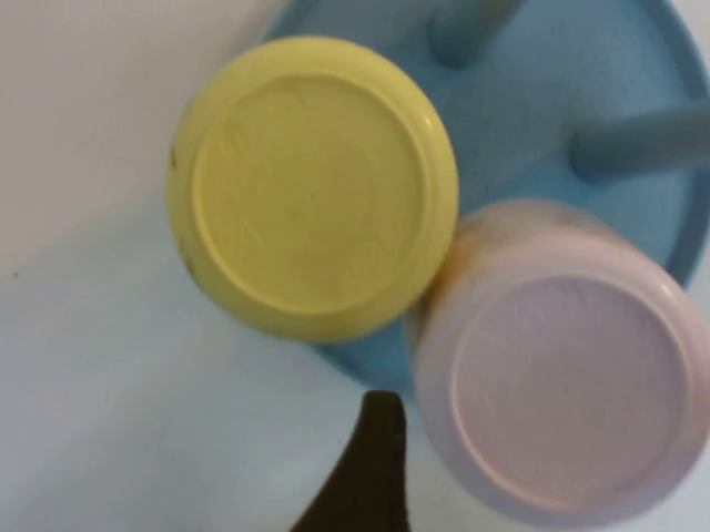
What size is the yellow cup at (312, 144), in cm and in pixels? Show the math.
Actual size ≈ 5.7 cm
Edges: (312, 38), (312, 340)
Apparent size = 340 − 38 = 302 px
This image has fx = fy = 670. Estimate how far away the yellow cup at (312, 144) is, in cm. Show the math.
Depth = focal length × actual size ÷ apparent size = 670 × 5.7 ÷ 302 = 12.6 cm
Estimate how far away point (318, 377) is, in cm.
26.9
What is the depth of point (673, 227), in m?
0.271
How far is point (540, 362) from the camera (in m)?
0.134
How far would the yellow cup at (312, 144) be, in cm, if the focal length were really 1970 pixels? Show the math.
Depth = focal length × actual size ÷ apparent size = 1970 × 5.7 ÷ 302 = 37.2 cm
